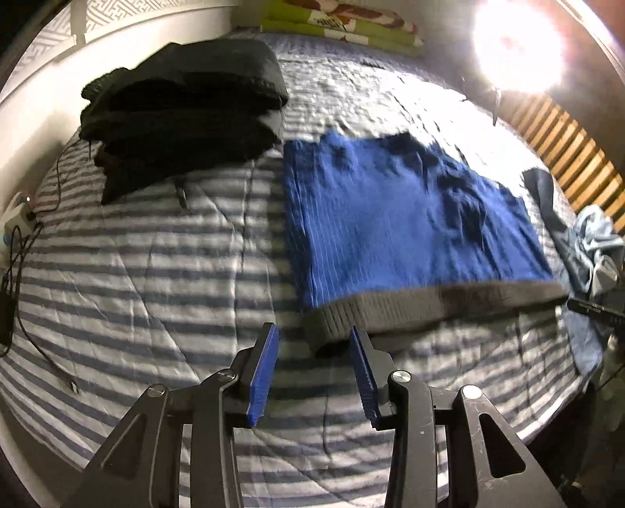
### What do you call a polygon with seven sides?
A heptagon

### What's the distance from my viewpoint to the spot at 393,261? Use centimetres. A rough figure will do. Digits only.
21

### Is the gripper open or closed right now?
The gripper is open.

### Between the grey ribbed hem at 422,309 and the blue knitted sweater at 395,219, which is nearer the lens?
grey ribbed hem

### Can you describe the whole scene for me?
A robot gripper reaches over a bed with a striped cover, where a blue garment with a dark band along one edge is laid out. A pile of dark folded clothes sits to the left, and some light blue fabric lies at the right side. A bright lamp shines near the far side, and there are green packages at the back.

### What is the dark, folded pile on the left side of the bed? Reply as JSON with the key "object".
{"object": "folded black clothing"}

